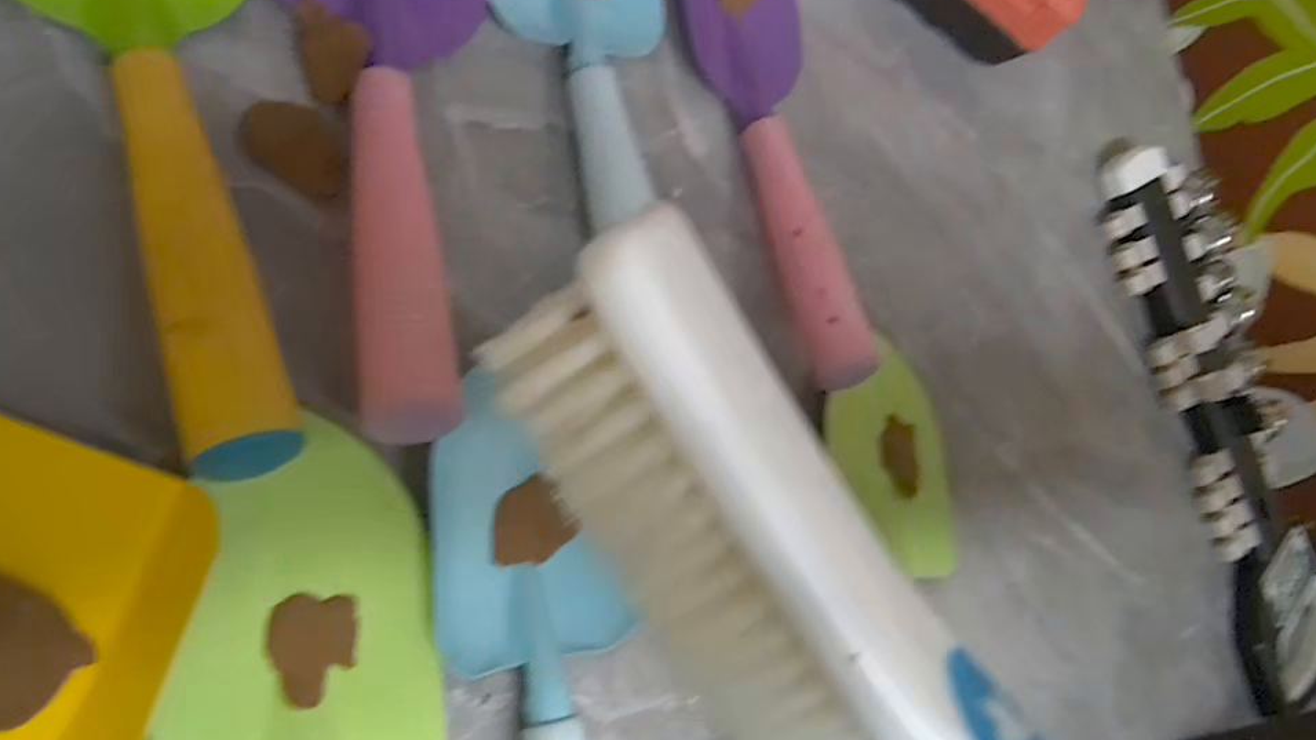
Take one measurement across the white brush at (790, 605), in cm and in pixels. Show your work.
Real size ≈ 3.3 cm
Opposite edges: (688, 679), (878, 542)
Size in the image = sqrt((878 - 688)^2 + (679 - 542)^2) = 234 px
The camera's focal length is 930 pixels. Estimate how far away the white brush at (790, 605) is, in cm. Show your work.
Distance = focal length * real size / size in the image = 930 * 3.3 / 234 = 13.1 cm
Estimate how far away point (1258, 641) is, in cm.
53.6
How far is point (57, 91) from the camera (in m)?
0.23
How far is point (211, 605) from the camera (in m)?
0.22
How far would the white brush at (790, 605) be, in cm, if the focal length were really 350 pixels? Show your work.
Distance = focal length * real size / size in the image = 350 * 3.3 / 234 = 4.9 cm
